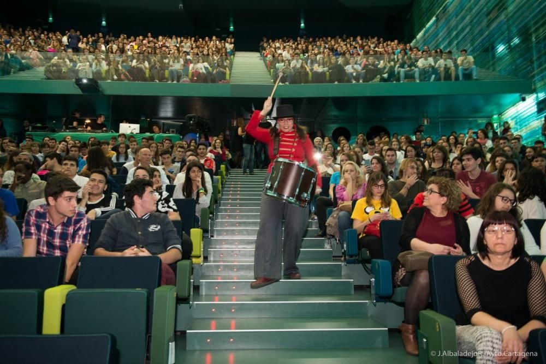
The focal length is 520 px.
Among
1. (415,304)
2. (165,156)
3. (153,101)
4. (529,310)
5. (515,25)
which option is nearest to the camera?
(529,310)

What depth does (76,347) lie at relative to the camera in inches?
73.2

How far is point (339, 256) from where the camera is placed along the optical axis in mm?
5883

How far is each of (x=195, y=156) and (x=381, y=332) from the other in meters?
4.35

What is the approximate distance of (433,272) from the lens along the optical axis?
3086 millimetres

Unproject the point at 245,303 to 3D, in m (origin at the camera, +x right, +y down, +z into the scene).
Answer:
(-0.23, 1.00, 4.27)

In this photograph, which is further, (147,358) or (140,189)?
(140,189)

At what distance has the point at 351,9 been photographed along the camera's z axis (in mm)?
23594

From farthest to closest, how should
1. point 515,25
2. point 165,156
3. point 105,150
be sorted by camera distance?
point 515,25
point 105,150
point 165,156

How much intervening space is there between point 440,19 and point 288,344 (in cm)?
1681

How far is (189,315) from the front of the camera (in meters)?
4.16

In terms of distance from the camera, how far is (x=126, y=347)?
104 inches

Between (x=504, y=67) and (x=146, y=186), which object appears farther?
(x=504, y=67)

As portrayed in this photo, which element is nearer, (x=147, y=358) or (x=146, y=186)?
(x=147, y=358)

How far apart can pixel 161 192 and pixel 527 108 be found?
11.9 meters

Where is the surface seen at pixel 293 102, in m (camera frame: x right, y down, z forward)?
(0.62, -2.43, 15.78)

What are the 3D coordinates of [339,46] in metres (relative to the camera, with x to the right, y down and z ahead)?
(2.18, -4.43, 16.88)

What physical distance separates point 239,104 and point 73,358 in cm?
1485

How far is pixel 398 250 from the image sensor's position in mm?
4203

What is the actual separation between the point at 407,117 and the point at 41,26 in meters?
17.6

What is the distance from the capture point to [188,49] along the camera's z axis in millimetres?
17531

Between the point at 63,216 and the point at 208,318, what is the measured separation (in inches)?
55.1

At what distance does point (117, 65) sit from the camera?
1485 cm
